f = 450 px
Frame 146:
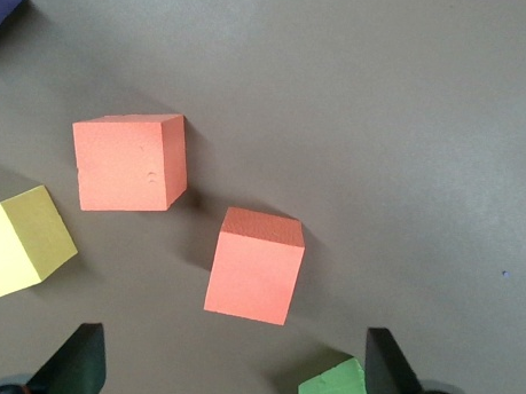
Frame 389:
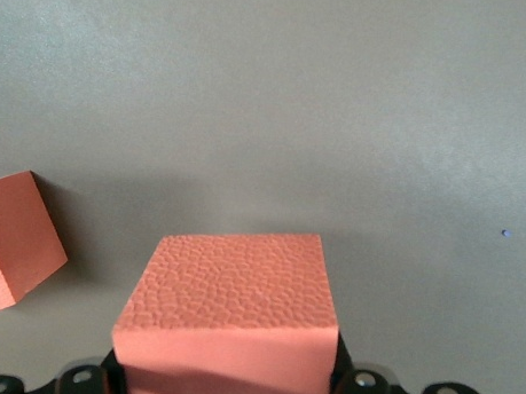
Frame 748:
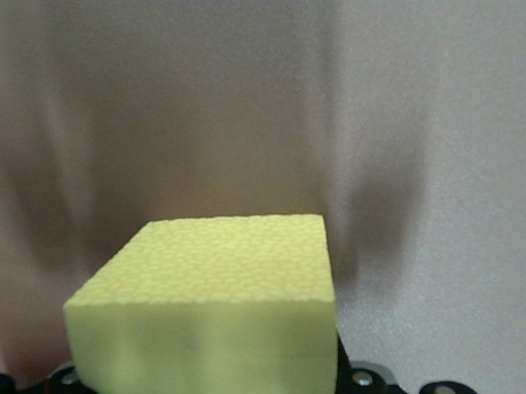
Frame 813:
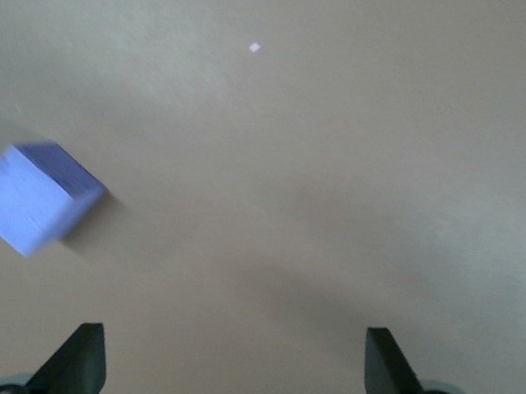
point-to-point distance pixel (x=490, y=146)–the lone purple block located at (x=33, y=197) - 364 mm
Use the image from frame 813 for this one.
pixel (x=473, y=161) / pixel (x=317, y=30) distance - 171 mm
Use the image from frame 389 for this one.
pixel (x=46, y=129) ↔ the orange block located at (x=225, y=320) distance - 193 mm
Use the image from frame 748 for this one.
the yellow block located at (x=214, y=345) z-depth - 95 mm
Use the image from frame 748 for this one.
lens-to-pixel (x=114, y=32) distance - 133 mm
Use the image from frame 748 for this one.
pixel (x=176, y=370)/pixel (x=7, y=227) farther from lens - pixel (x=7, y=227)
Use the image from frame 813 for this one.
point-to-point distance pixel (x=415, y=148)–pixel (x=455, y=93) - 55 mm
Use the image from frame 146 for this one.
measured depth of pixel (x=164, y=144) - 293 mm
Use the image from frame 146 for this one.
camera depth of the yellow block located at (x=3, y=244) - 315 mm
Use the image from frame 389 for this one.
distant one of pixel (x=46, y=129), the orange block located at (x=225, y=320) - pixel (x=46, y=129)
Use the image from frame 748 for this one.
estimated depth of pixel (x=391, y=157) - 138 mm
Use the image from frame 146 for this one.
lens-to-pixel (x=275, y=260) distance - 309 mm
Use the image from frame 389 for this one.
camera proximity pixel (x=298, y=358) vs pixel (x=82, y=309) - pixel (x=298, y=358)
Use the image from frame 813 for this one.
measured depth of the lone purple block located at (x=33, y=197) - 326 mm
